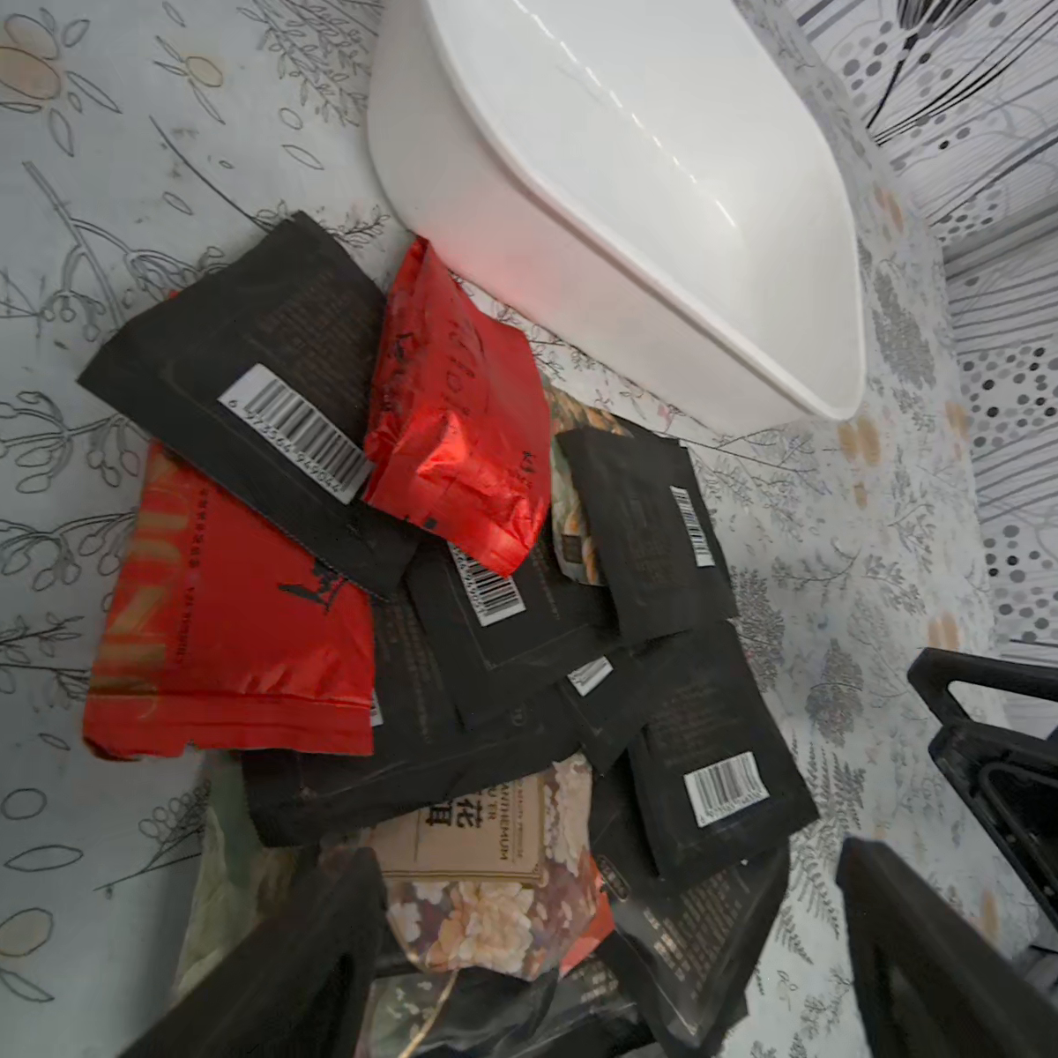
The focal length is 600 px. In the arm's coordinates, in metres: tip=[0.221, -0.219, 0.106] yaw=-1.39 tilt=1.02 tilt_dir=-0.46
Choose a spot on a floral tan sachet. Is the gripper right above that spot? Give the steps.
Floral tan sachet: pixel (475, 880)
Going straight down, the gripper lands at: (397, 819)
Gap right in the image ≈ 0.021 m
Gap up in the image ≈ -0.015 m
Image right, in the arm's axes = (cos(yaw), sin(yaw)) = (cos(-1.39), sin(-1.39)) = (0.180, -0.984)
Image up, in the arm's axes = (-sin(yaw), cos(yaw)) = (0.984, 0.180)
Move = gap right · image right + gap up · image up = 0.021 · (0.180, -0.984) + (-0.015) · (0.984, 0.180) = (-0.011, -0.023) m
Goal = tip + move = (0.221, -0.219) + (-0.011, -0.023) = (0.210, -0.242) m
Length of the move = √((-0.011)² + (-0.023)²) = 0.025 m
Lined up (within 0.02 m)? 0.025 ≥ 0.02, so no
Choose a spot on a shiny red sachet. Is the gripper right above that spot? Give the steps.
Shiny red sachet: pixel (458, 430)
Going straight down, the gripper lands at: (397, 819)
Gap right in the image ≈ 0.002 m
Gap up in the image ≈ 0.091 m
Image right, in the arm's axes = (cos(yaw), sin(yaw)) = (cos(-1.39), sin(-1.39)) = (0.180, -0.984)
Image up, in the arm's axes = (-sin(yaw), cos(yaw)) = (0.984, 0.180)
Move = gap right · image right + gap up · image up = 0.002 · (0.180, -0.984) + 0.091 · (0.984, 0.180) = (0.090, 0.014) m
Goal = tip + move = (0.221, -0.219) + (0.090, 0.014) = (0.311, -0.205) m
Length of the move = √(0.090² + 0.014²) = 0.091 m
Lined up (within 0.02 m)? 0.091 ≥ 0.02, so no
